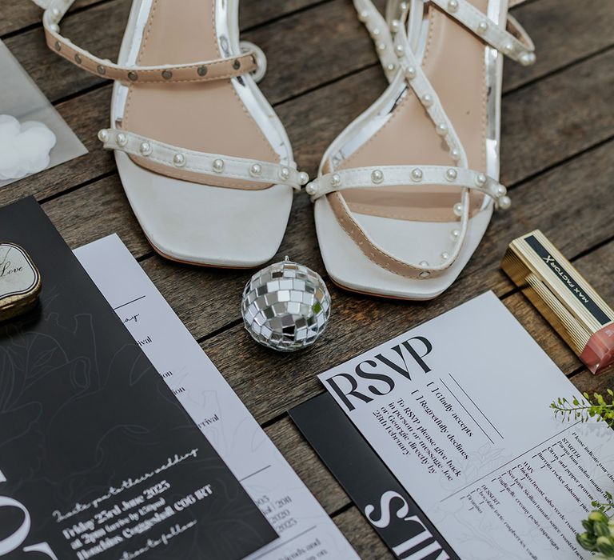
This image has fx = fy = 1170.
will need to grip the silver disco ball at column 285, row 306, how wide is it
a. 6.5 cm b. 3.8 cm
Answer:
b
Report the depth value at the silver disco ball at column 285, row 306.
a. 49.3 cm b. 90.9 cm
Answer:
a
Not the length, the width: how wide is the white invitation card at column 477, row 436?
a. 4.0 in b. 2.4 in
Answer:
a
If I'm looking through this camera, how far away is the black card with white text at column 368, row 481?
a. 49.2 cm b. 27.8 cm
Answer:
a
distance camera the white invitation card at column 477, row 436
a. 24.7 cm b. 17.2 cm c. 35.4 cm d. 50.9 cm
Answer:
d
